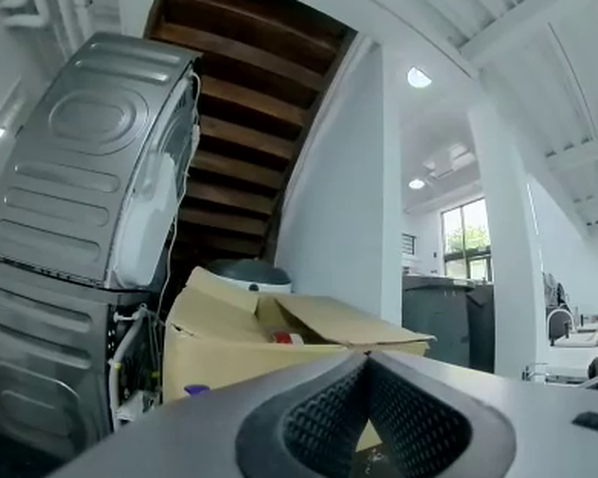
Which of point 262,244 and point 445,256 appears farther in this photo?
point 445,256

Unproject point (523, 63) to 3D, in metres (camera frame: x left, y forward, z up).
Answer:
(-1.591, 0.967, 1.394)

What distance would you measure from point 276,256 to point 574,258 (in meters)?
6.160

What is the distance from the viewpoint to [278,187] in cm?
196.7

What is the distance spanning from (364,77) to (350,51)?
0.686ft

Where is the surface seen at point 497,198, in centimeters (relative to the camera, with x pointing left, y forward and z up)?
(-119.6, 107.5, 26.4)

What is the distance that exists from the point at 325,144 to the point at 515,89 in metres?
1.720

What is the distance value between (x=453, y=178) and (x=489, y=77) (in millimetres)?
4335

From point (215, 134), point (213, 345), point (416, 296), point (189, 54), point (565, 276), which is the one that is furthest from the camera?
point (565, 276)

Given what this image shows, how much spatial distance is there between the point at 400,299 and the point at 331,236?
1.800 feet

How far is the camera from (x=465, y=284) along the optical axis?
947 mm

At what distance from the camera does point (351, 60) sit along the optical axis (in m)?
1.325

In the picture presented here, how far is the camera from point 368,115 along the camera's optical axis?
3.591 feet

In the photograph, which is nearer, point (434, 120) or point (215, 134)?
point (215, 134)

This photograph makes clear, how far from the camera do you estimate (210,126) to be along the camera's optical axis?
1.616m

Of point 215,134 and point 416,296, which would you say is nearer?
point 416,296

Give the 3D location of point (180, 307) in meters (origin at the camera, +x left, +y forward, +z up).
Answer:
(0.277, 0.519, -0.153)

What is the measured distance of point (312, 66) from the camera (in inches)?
55.42

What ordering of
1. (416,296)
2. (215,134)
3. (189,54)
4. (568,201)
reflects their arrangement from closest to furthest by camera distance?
(189,54), (416,296), (215,134), (568,201)

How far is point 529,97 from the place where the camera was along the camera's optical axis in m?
1.185

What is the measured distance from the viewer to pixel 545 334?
752 millimetres

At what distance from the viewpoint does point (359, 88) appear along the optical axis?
1.287 metres

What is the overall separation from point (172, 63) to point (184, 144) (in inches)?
14.10
